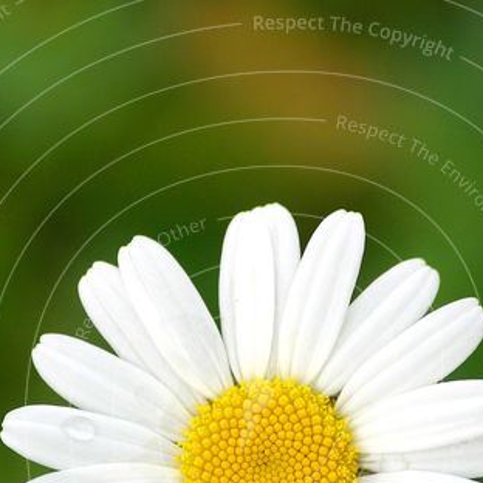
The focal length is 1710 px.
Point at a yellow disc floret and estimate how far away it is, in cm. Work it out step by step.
Position in the image: (268, 465)
Opposite edges: (183, 477), (358, 452)
Size in the image = sqrt((358 - 183)^2 + (477 - 452)^2) = 177 px
Real size ≈ 1.5 cm
Distance = focal length * real size / size in the image = 1710 * 1.5 / 177 = 14.5 cm
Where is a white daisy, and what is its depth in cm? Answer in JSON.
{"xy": [267, 465], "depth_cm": 14.3}
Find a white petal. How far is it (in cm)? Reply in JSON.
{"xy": [469, 454], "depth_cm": 14.2}
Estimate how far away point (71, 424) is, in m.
0.144
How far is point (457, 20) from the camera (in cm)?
17.1
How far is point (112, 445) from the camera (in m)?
0.145
